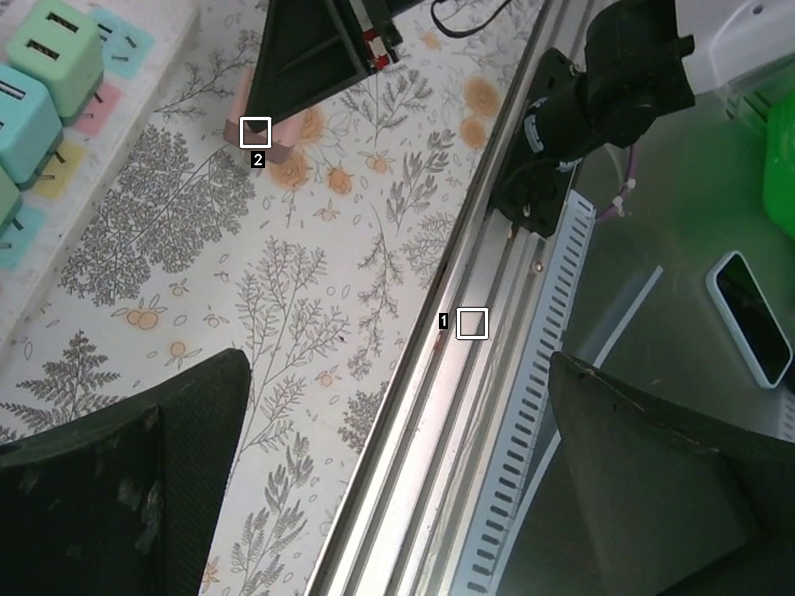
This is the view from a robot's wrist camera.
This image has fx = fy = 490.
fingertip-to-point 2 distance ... 20.7 cm
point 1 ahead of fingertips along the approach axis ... 15.9 cm
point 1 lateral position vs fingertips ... 6.2 cm right
